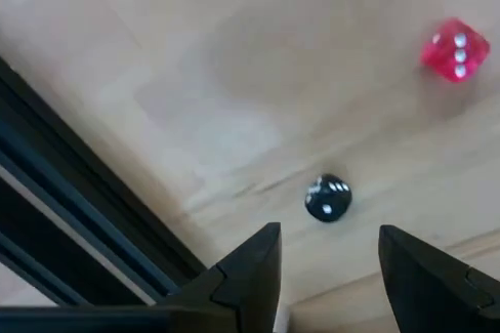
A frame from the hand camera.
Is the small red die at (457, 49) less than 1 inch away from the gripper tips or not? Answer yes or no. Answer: no
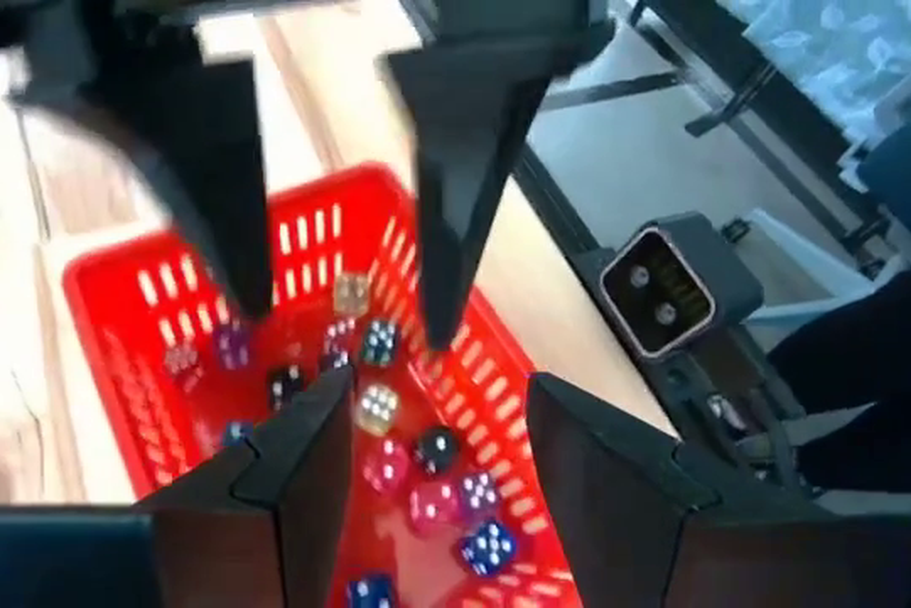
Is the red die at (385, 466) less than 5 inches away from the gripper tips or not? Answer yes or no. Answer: yes
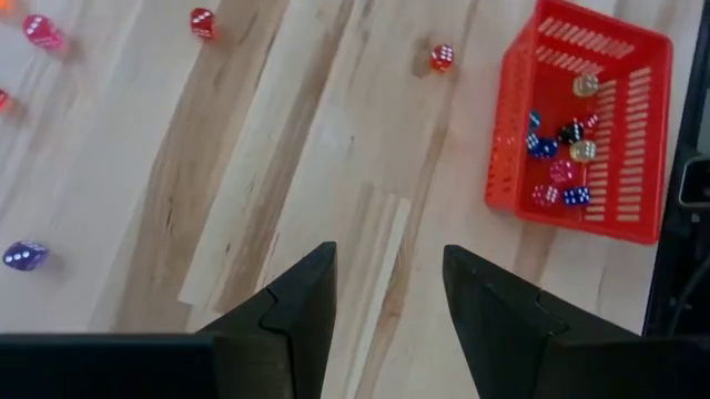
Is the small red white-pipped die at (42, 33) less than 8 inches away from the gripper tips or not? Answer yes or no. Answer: no
